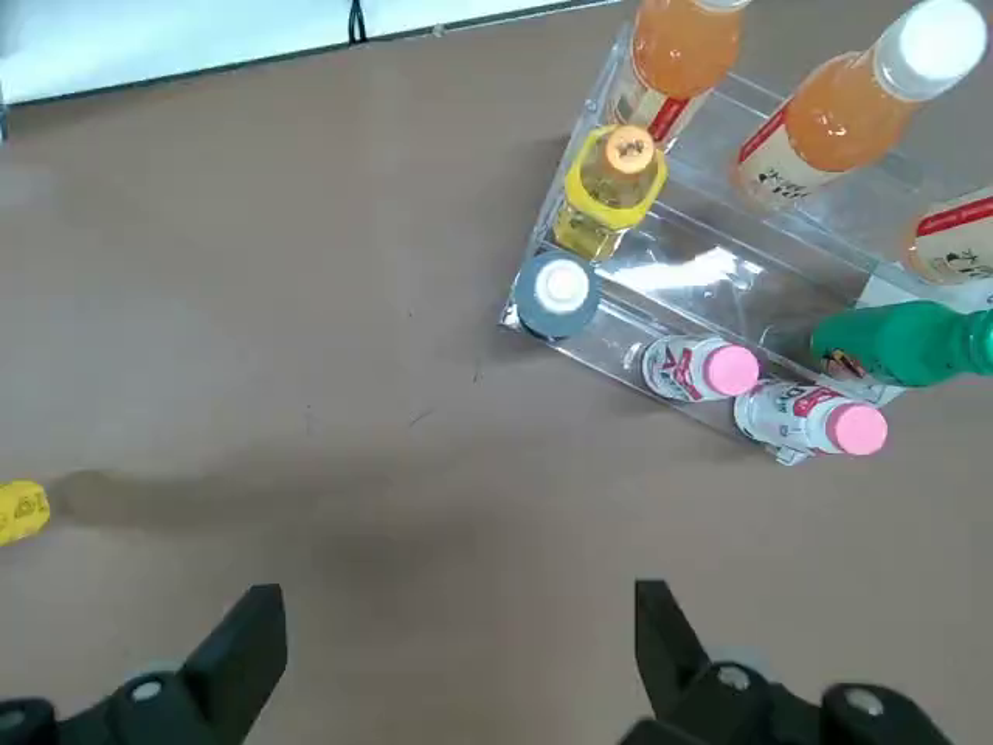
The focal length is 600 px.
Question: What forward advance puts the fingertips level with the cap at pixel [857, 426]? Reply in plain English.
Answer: The approach depth from the fingertips to the cap at pixel [857, 426] is about 30.3 centimeters.

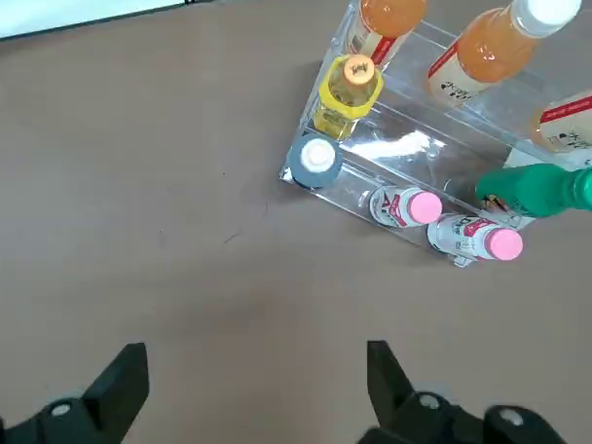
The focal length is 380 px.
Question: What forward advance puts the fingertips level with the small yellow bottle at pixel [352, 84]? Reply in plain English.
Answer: The approach depth from the fingertips to the small yellow bottle at pixel [352, 84] is about 21.5 centimeters.

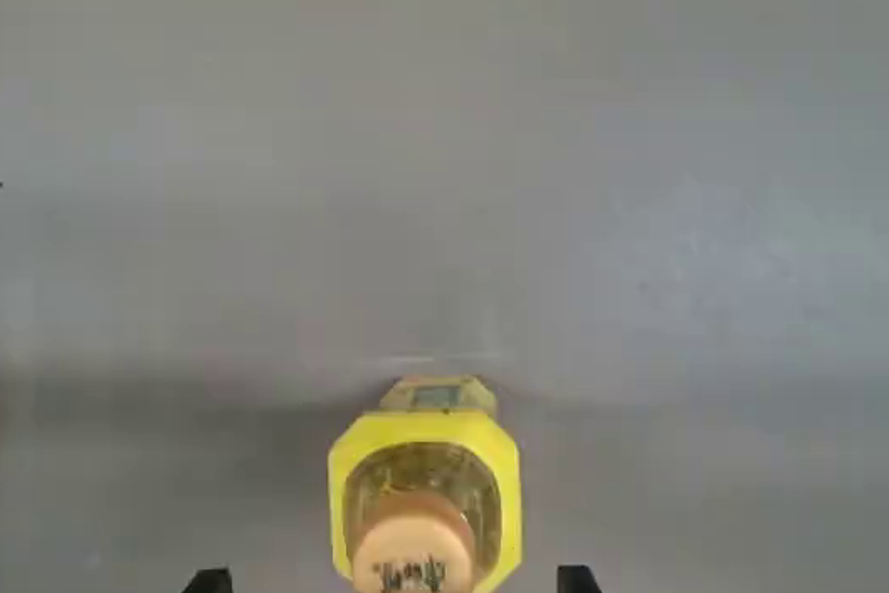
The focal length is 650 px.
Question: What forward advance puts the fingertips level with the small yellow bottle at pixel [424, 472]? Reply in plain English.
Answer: The approach depth from the fingertips to the small yellow bottle at pixel [424, 472] is about 1.9 centimeters.

